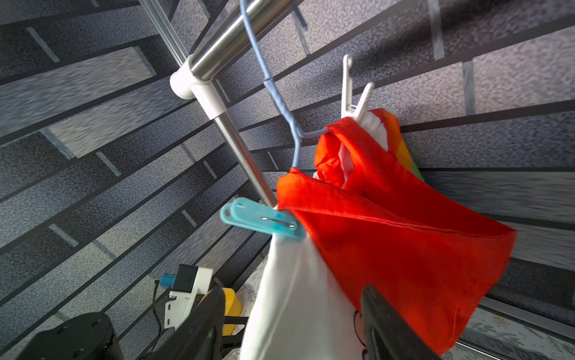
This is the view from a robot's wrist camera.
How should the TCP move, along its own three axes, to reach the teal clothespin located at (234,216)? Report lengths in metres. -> Left: 0.030 metres; up: 0.024 metres; forward: 0.025 metres.
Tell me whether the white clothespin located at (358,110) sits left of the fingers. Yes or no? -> No.
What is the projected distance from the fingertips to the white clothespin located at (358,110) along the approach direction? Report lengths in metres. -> 0.161 metres.
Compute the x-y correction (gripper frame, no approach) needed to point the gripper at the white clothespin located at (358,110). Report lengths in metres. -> Right: 0.070 metres; up: 0.055 metres.
